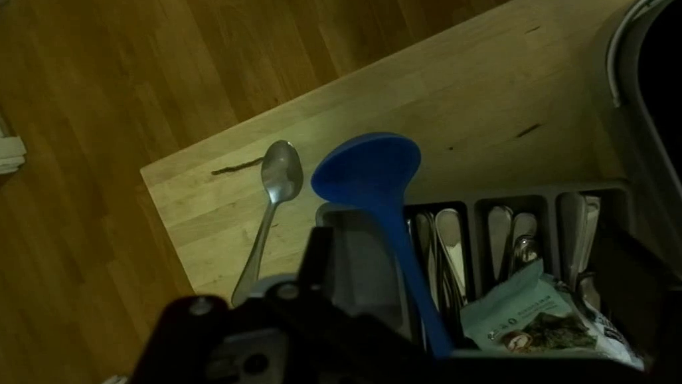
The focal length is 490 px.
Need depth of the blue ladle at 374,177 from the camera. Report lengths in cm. Depth: 39.3 cm.
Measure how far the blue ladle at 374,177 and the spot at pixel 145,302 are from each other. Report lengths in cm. About 155.7 cm, straight-line.
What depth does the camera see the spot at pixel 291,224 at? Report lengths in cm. It's roughly 48.5 cm from the lens.
